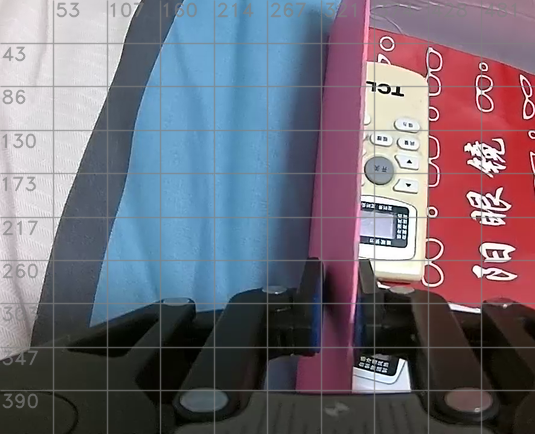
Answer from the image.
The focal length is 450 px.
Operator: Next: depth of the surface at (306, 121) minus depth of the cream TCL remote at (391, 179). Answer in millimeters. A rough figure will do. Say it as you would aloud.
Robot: Thirty-six millimetres
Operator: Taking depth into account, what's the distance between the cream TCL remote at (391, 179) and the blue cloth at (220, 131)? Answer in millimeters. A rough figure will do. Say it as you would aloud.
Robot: One hundred two millimetres
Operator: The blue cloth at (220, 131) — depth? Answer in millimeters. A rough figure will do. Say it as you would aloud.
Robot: Two hundred fifty-eight millimetres
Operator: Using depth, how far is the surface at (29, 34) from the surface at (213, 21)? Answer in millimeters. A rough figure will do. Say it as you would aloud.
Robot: One hundred thirty-three millimetres
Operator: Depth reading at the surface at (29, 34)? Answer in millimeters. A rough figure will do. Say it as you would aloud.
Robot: Two hundred sixty-five millimetres
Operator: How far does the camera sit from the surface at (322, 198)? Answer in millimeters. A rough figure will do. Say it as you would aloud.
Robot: One hundred ninety-nine millimetres
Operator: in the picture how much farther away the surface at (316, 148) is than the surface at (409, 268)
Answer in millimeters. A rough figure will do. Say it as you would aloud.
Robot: Forty-four millimetres
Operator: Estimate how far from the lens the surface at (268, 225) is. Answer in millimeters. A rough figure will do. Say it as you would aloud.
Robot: Two hundred forty-one millimetres
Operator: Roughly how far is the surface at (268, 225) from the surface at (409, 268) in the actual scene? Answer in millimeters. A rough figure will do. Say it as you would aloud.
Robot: Seventy-seven millimetres
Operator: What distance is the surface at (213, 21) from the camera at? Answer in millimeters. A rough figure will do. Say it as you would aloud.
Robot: Two hundred ninety-one millimetres
